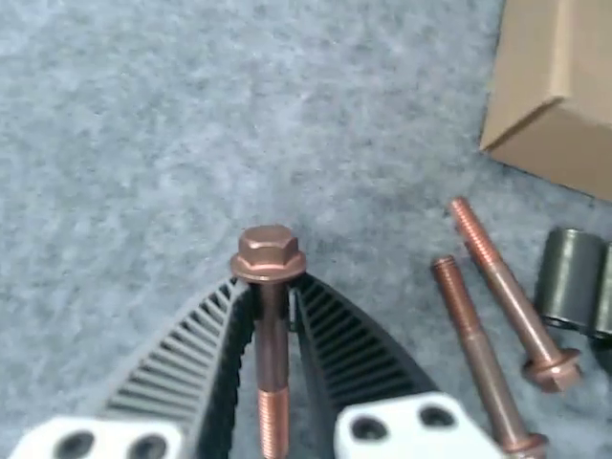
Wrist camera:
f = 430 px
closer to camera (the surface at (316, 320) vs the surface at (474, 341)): the surface at (316, 320)
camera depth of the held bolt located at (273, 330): 12.0 cm
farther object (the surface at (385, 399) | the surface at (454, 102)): the surface at (454, 102)
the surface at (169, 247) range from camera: 14.1 cm
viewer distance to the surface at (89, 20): 15.8 cm
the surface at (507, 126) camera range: 14.2 cm
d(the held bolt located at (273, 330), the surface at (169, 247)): 4.7 cm
